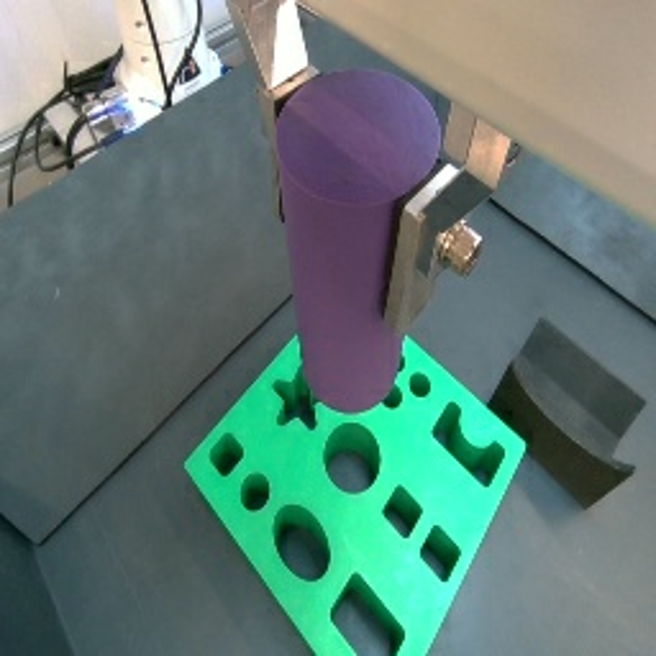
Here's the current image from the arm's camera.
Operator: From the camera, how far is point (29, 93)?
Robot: 675 mm
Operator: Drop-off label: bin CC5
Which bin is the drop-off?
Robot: Bin CC5
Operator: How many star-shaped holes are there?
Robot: There is one star-shaped hole.
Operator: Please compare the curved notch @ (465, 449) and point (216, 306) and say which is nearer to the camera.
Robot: the curved notch @ (465, 449)
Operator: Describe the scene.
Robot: A robot gripper holds a purple cylinder above a green board with holes of various shapes. A dark block with a curved face sits to the right on a grey surface. In the upper left background there is white equipment with black cables.
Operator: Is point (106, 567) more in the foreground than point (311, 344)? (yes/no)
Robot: no
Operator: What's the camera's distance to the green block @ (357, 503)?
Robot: 352 mm
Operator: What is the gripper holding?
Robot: A purple cylinder
